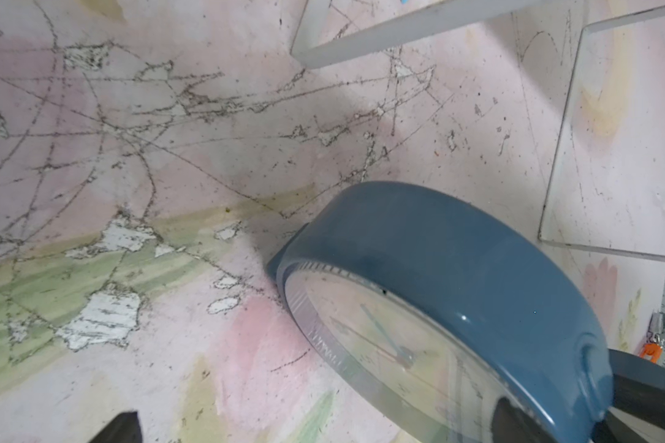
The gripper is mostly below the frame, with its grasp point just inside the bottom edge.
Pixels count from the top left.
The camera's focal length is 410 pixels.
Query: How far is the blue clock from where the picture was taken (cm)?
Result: 11.2 cm
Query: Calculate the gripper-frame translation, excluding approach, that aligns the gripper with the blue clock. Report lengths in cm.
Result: Right 3.2 cm / up 1.3 cm
